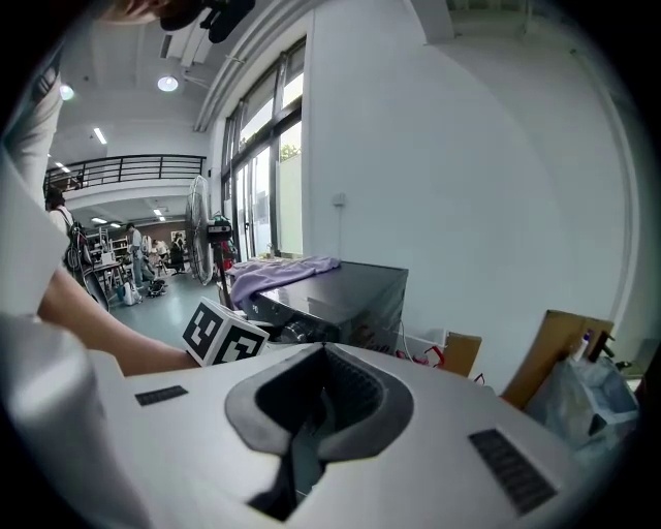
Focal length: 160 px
**How far does the spot at (293, 215) lie from the point of view of this shot, in centimetres? A rough figure will do. Spell it out.**
one hundred eighty-eight centimetres

**What's the distance from my viewpoint to the spot at (358, 234), in centimetres? A rough figure will do. Spell it out.**
one hundred one centimetres

**How much extra depth does the spot at (265, 212) have over the spot at (396, 168), in centimetres? A rough figure will do. Spell it out.**
one hundred forty-seven centimetres

**From this vantage point, how far off is the spot at (272, 169), in centimetres? A rough figure will do. Spell it out.**
one hundred ninety-two centimetres

**What's the camera depth reading for the spot at (348, 125), in centimetres? A rough figure will do. Spell it out.**
eighty-seven centimetres

**What is the distance between the camera and the spot at (255, 155), in centimetres? A rough figure will do. Spell it out.**
two hundred seventeen centimetres

